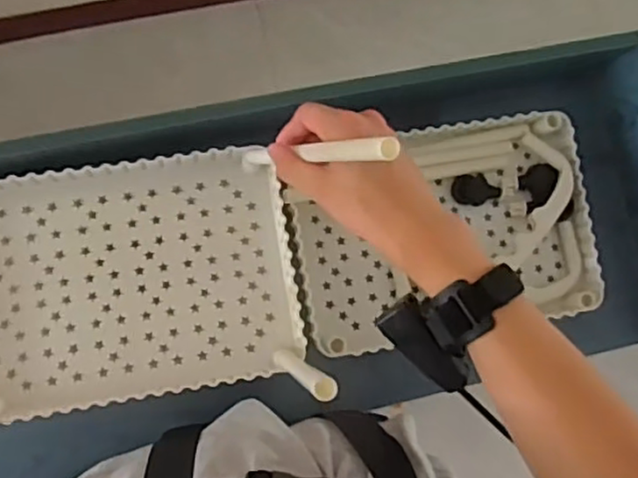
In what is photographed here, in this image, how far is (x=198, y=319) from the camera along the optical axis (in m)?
0.601

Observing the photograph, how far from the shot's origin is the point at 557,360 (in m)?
0.402

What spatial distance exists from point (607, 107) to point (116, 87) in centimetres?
120.9

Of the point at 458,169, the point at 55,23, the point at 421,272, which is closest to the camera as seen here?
the point at 421,272

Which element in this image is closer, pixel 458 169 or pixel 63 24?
pixel 458 169

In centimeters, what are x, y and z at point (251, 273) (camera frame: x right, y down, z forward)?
(-6.2, 3.2, 60.9)

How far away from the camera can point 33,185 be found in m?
0.577

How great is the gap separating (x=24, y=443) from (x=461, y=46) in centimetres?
147.3

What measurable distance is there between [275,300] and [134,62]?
114.6cm

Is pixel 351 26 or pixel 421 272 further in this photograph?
pixel 351 26

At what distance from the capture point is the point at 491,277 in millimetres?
416

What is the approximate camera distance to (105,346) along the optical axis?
1.907 feet

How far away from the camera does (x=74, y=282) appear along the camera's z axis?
58.4 centimetres

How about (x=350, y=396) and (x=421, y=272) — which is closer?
(x=421, y=272)

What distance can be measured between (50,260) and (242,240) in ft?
0.554

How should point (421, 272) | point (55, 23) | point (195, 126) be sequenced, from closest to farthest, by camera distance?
point (421, 272) → point (195, 126) → point (55, 23)

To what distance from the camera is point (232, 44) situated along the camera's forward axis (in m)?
1.549

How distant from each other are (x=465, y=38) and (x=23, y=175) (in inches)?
55.66

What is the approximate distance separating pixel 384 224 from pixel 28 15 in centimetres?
140.0

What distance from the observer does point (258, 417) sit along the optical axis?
1.696 ft

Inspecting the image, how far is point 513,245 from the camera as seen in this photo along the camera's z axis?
67.5cm

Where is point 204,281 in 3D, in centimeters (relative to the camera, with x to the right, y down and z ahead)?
(-10.4, 3.9, 60.7)

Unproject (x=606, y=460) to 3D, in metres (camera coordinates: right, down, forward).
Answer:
(0.161, 0.125, 0.380)
